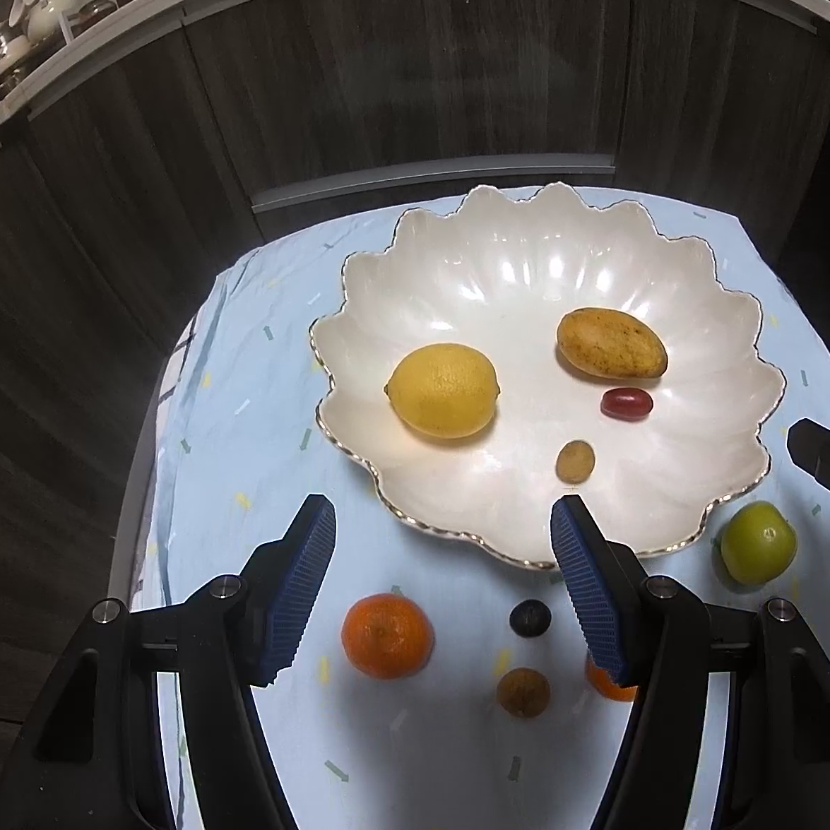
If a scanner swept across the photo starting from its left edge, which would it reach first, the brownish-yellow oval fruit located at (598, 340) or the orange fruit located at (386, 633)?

the orange fruit

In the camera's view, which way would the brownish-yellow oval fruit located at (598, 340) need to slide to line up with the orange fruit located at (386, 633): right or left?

left

